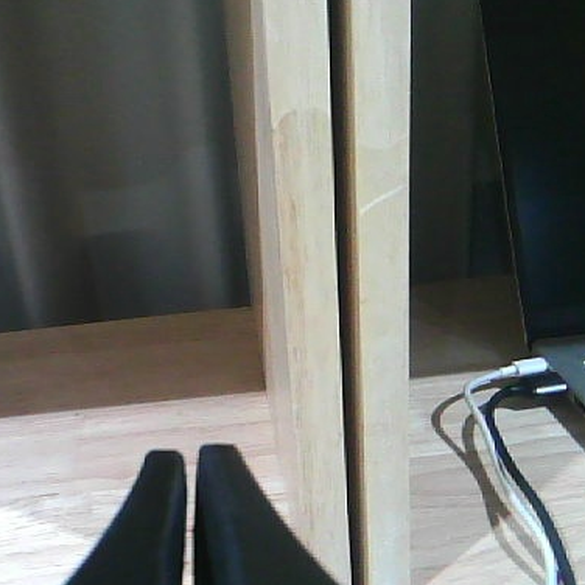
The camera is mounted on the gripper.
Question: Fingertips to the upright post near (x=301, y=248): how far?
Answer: That's about 14.0 centimetres.

